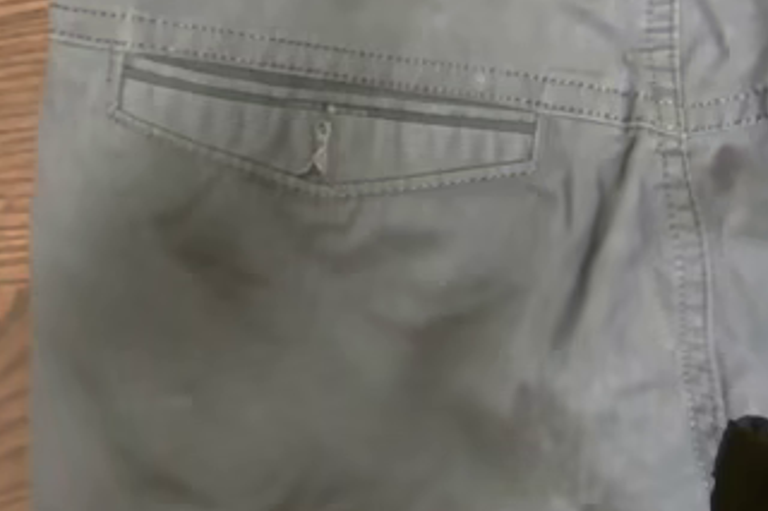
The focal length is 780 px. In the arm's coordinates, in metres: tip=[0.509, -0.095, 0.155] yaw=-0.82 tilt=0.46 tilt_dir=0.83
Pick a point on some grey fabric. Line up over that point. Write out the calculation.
Grey fabric: at (502, 207)
Going straight down, the gripper lands at: (364, 276)
Gap right in the picture ≈ 0.043 m
Gap up in the picture ≈ 0.023 m
Picture right, in the arm's axes = (cos(yaw), sin(yaw)) = (cos(-0.82), sin(-0.82)) = (0.682, -0.731)
Picture up, in the arm's axes = (-sin(yaw), cos(yaw)) = (0.731, 0.682)
Move = gap right × picture right + gap up × picture up = 0.043 × (0.682, -0.731) + 0.023 × (0.731, 0.682) = (0.046, -0.016) m
New position = tip + move = (0.509, -0.095) + (0.046, -0.016) = (0.555, -0.111) m
Length of the move = √(0.046² + (-0.016)²) = 0.049 m
Already lined up (within 0.02 m)? 0.049 ≥ 0.02, so no
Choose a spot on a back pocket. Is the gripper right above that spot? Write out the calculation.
Back pocket: at (327, 135)
Going straight down, the gripper lands at: (364, 276)
Gap right in the picture ≈ -0.012 m
Gap up in the picture ≈ 0.046 m
Picture right, in the arm's axes = (cos(yaw), sin(yaw)) = (cos(-0.82), sin(-0.82)) = (0.682, -0.731)
Picture up, in the arm's axes = (-sin(yaw), cos(yaw)) = (0.731, 0.682)
Move = gap right × picture right + gap up × picture up = -0.012 × (0.682, -0.731) + 0.046 × (0.731, 0.682) = (0.025, 0.040) m
New position = tip + move = (0.509, -0.095) + (0.025, 0.040) = (0.534, -0.055) m
Length of the move = √(0.025² + 0.040²) = 0.047 m
Lined up (within 0.02 m)? 0.047 ≥ 0.02, so no
